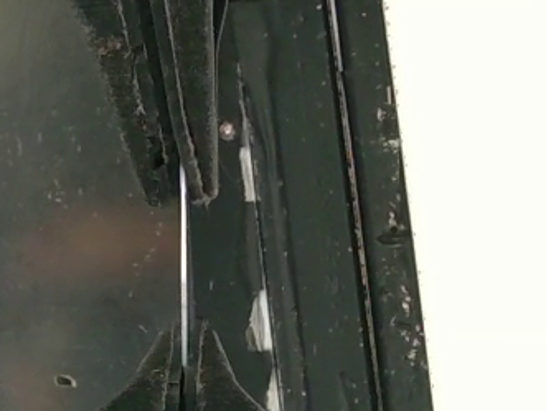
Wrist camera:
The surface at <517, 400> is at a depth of 33.8 cm.
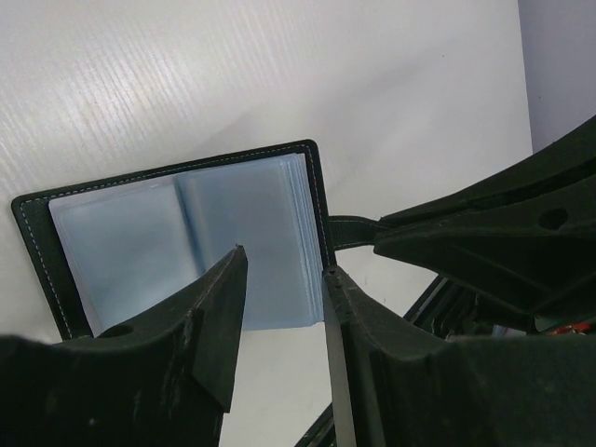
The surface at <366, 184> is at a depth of 31.2 cm.
